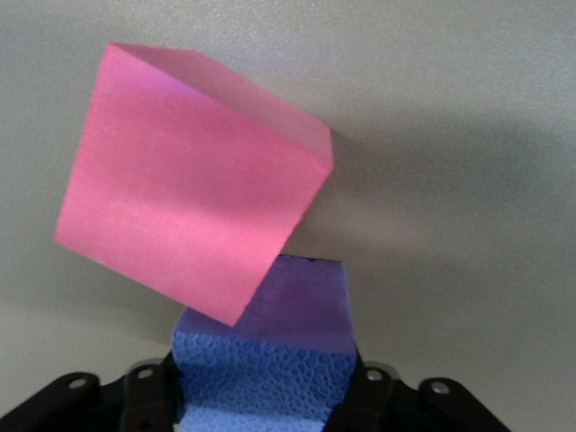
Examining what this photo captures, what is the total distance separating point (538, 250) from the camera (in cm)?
15.0

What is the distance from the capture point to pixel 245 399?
0.12 meters

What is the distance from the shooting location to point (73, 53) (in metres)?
0.14

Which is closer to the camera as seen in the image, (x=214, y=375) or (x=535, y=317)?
(x=214, y=375)

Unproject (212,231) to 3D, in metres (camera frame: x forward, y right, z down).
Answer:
(0.094, -0.021, 0.003)

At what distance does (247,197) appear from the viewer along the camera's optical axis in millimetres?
89

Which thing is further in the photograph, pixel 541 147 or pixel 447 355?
pixel 447 355

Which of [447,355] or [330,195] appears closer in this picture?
[330,195]

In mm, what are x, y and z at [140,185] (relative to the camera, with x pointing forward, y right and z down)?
(91, -39, -9)

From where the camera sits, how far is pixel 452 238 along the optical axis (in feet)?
0.50

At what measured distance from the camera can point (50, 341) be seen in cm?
20.0

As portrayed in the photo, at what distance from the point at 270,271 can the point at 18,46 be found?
135 mm

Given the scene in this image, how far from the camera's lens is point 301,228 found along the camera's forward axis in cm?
15.7

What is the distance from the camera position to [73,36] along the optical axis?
13.4 cm

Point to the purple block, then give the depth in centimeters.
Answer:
(288,316), 12.3 centimeters

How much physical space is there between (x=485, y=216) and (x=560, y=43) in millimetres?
66

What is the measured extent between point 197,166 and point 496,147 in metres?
0.12

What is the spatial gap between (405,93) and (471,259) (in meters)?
0.08

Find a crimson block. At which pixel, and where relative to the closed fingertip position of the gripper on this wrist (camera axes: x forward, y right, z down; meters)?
(189,189), offset (-0.074, -0.016, -0.070)
